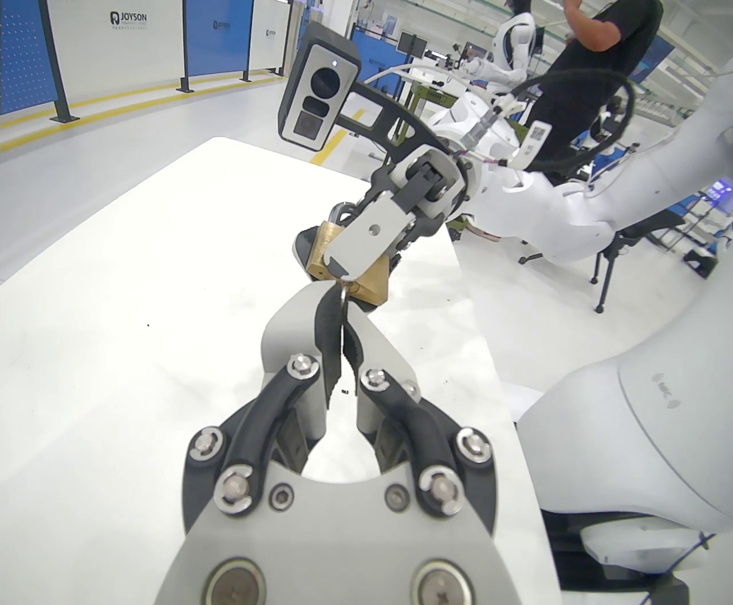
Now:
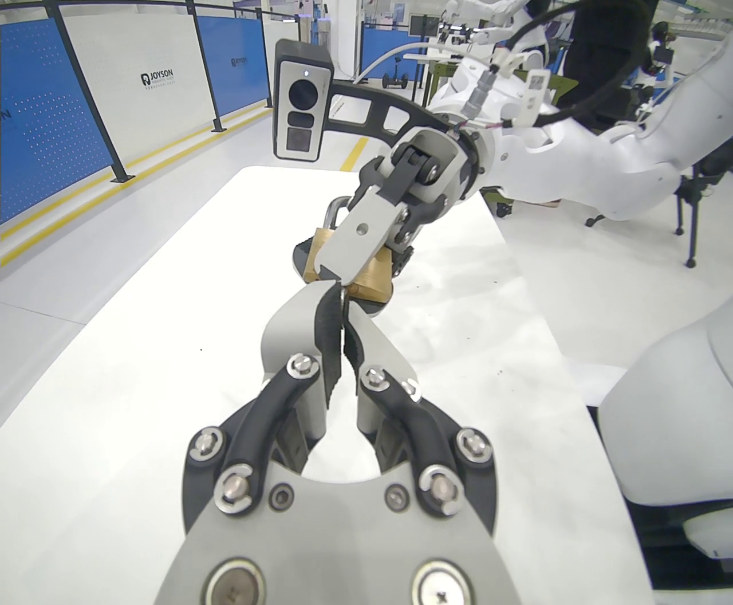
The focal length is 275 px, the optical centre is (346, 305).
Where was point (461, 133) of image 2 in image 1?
[458, 160]
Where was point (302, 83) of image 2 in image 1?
[326, 71]
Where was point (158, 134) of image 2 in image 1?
[116, 79]
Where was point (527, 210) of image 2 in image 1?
[473, 240]
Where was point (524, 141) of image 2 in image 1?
[502, 180]
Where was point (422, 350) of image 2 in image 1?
hidden
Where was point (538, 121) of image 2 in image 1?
[528, 167]
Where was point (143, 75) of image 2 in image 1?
[113, 13]
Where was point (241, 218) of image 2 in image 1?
[207, 190]
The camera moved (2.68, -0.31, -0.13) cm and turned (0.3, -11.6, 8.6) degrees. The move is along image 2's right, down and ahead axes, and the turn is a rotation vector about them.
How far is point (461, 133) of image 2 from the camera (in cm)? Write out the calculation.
Same point in image 1: (458, 160)
Lens distortion: small
With the camera's turn undone = (458, 160) rotated by (-0.3, 11.6, -8.6) degrees = (502, 126)
Shift in x = 502 - 461 = 41 px
Pixels from centre = 502 - 346 = 156 px
Depth = (focal length * move right - pixels from centre * move ahead) / shift = (275 * 2.68 - 156 * (-0.13)) / 41 = (737 - (-20.28)) / 41 = 757.28 / 41 = 18.5 cm
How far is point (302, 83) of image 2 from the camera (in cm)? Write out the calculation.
Same point in image 1: (326, 71)
Lens distortion: too large to triangulate
Estimated depth ~ 16.1 cm
